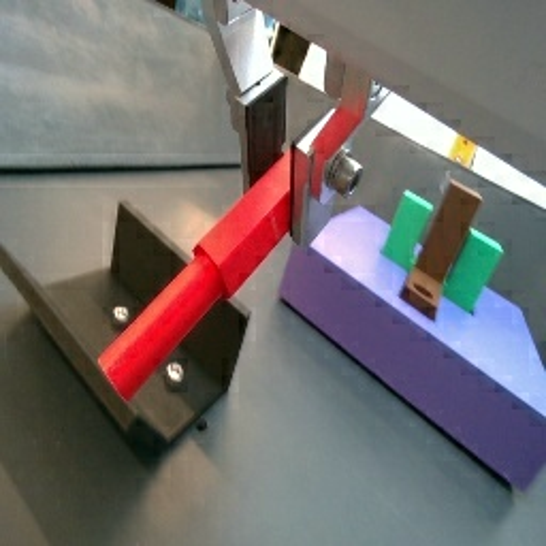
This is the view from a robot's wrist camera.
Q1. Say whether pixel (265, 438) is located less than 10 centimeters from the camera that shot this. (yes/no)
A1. No.

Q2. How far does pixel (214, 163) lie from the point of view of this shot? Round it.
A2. 56 centimeters.

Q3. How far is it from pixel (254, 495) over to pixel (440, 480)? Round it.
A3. 14 centimeters.

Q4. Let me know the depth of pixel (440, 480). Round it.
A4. 23 centimeters.

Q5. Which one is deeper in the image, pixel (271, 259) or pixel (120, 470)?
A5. Pixel (271, 259).

